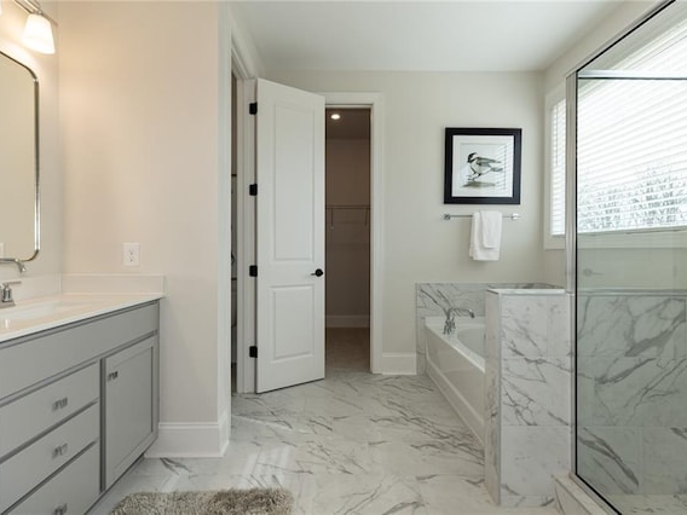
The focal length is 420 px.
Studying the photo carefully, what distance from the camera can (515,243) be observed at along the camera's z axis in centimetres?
353

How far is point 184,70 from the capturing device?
208cm

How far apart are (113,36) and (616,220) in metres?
2.40

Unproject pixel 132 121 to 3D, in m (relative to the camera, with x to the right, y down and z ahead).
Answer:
(-1.05, -0.68, 2.07)

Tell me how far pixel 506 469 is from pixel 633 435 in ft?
1.56

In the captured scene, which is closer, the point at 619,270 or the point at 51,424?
the point at 51,424

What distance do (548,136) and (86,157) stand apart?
3250 millimetres

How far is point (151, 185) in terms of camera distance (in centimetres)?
208

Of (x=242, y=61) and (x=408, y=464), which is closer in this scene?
(x=408, y=464)

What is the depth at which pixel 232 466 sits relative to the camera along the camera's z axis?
2.00 meters

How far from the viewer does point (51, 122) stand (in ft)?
6.56

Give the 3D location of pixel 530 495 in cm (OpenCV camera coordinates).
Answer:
(75, 96, 171)

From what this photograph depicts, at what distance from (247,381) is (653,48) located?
9.43 feet

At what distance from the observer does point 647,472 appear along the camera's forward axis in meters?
1.46

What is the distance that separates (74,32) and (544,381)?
8.84 ft

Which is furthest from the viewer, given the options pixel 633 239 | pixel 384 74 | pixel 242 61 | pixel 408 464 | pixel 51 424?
pixel 384 74

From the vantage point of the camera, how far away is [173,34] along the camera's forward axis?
2.07 meters

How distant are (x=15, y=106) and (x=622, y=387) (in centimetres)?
266

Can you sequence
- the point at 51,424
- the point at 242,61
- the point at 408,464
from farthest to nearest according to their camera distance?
the point at 242,61 → the point at 408,464 → the point at 51,424

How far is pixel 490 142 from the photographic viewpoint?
347 centimetres

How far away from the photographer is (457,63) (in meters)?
3.35

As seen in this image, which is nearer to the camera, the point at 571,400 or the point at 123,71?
the point at 571,400

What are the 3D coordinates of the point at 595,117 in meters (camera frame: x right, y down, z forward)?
(0.98, -0.54, 1.67)
